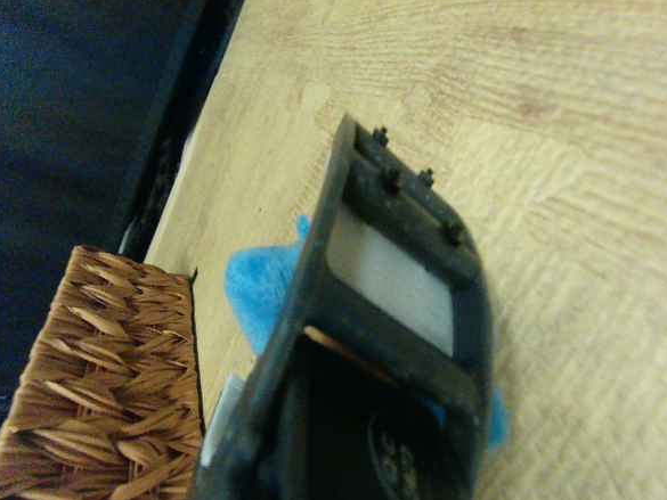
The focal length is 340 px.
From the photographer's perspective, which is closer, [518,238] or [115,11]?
[518,238]

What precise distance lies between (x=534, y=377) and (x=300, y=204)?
12.1 centimetres

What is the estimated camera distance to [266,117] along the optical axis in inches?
9.78

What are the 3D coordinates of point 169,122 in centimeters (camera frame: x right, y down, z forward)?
(-31.9, -24.4, 57.8)

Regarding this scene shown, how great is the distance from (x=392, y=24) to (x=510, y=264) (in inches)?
5.08

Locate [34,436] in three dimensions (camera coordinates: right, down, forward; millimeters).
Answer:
(-117, 73, 122)

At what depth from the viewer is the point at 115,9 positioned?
1.584 feet

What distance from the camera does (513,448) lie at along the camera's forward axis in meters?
0.07

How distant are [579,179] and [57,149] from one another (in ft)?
2.28

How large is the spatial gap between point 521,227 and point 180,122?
66.3 centimetres

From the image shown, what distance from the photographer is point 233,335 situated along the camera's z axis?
18.5cm

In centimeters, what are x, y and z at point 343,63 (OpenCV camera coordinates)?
(0.4, -10.4, 17.1)

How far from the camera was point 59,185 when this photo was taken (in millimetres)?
519

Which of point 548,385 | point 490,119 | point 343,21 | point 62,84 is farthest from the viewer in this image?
point 62,84

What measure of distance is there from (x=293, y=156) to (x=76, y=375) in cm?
15.5

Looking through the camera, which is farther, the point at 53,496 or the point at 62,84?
the point at 62,84

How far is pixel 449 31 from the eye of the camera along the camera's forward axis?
0.377ft

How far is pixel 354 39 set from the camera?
0.17 m

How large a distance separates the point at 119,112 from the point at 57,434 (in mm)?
586

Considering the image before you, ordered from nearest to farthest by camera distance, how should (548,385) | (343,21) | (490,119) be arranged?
1. (548,385)
2. (490,119)
3. (343,21)

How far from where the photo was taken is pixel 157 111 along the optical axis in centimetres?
56.1

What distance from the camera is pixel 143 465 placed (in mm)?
144
